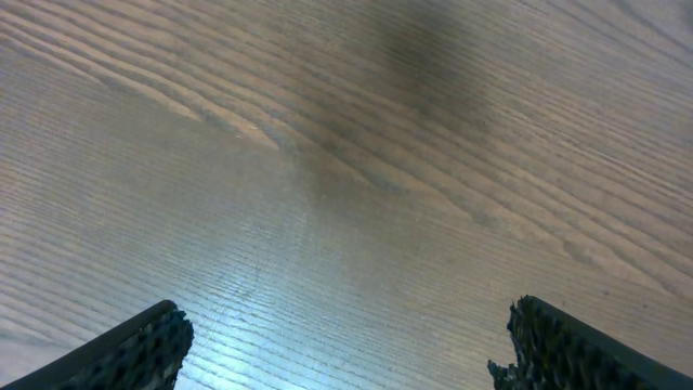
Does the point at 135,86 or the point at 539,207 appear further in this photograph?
the point at 539,207

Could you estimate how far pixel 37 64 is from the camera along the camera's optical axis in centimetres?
25.2

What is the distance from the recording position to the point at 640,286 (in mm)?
288

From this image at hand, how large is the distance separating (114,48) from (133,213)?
4.89 inches

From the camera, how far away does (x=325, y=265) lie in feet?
0.865

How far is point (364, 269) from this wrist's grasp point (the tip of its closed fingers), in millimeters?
173

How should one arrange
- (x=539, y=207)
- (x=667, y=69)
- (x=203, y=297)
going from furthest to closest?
(x=667, y=69) > (x=539, y=207) > (x=203, y=297)

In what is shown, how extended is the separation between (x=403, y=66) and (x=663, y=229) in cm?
25.9

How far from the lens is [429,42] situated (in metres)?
0.285

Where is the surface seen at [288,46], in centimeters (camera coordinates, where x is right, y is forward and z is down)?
(-4.7, 27.2, -11.6)

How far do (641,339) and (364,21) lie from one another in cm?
34.4

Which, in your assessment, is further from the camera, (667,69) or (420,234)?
(667,69)

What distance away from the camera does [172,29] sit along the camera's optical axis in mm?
264

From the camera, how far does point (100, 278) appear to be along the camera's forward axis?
24.7cm

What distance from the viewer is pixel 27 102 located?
250mm

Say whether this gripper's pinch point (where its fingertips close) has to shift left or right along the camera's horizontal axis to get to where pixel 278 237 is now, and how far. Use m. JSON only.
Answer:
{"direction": "left", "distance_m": 0.051}

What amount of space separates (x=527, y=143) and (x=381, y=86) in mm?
129

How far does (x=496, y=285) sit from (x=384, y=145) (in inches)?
5.54

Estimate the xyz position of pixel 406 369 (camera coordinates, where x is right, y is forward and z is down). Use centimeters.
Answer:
(4.3, 26.4, 13.2)

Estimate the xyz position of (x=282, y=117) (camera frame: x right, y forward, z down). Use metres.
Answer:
(-0.051, 0.268, -0.059)

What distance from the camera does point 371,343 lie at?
263mm

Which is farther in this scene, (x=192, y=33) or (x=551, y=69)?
(x=551, y=69)

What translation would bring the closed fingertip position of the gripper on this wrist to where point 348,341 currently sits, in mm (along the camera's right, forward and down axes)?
(0, 166, 76)

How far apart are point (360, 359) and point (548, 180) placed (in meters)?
0.207

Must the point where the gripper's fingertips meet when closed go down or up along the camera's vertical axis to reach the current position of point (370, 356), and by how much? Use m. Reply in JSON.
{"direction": "down", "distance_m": 0.087}

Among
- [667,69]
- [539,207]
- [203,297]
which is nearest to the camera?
[203,297]

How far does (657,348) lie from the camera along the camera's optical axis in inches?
11.26
